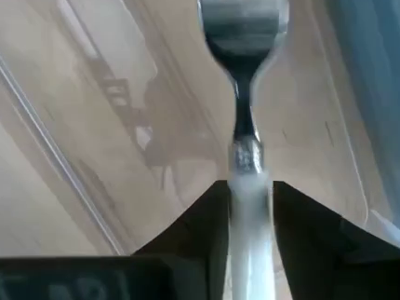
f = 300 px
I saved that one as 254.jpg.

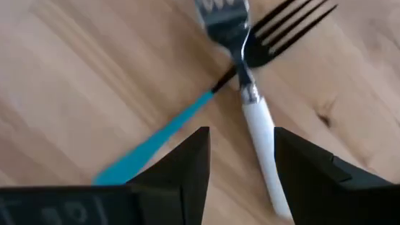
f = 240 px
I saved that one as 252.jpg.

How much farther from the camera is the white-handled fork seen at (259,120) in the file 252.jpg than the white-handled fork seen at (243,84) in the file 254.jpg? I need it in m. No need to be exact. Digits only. 0.05
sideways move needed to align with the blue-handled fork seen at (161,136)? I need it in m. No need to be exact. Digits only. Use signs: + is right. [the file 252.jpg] -0.05
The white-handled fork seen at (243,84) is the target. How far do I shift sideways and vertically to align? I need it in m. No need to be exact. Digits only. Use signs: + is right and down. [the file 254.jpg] -0.01, -0.04
